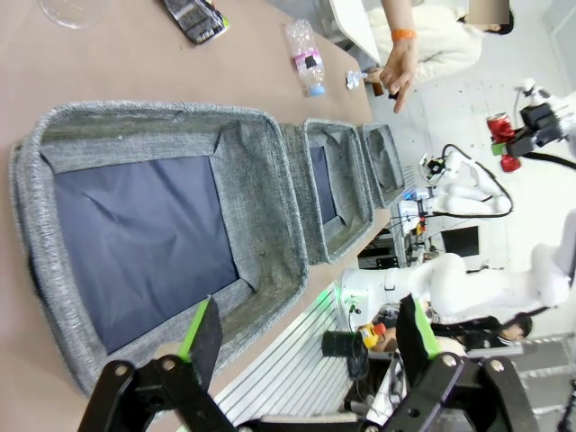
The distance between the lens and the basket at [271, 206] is forty centimetres.
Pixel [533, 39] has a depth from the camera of two hundred thirty-eight centimetres.
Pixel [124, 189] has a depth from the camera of twenty-eight centimetres.
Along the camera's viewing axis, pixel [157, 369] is nine centimetres out.
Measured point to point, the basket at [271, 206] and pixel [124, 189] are eighteen centimetres apart.
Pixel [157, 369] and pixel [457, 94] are three hundred sixty-seven centimetres apart.
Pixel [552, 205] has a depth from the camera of two hundred seventy-three centimetres.
